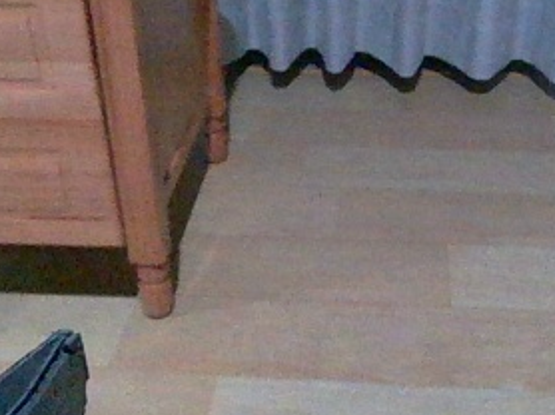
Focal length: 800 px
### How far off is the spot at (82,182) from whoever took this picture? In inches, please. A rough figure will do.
Approximately 32 in

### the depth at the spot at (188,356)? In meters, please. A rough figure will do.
Approximately 0.87 m

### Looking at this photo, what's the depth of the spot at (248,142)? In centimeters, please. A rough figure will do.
Approximately 127 cm

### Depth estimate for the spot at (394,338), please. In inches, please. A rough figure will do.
Approximately 35 in

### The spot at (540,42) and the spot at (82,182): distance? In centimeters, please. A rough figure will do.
Approximately 80 cm

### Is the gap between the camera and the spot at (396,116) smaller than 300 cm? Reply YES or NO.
YES

